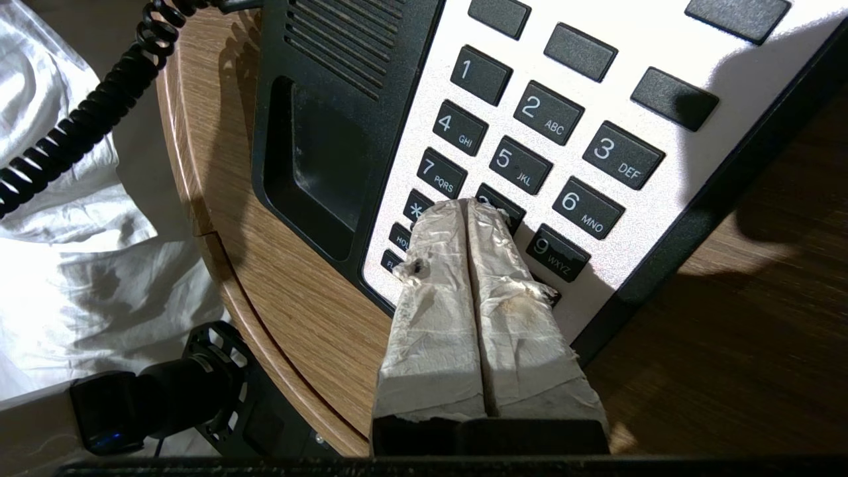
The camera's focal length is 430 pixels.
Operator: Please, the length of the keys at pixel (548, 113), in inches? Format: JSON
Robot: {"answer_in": 0.6}
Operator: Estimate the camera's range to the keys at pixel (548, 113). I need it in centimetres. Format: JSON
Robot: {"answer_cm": 10.0}
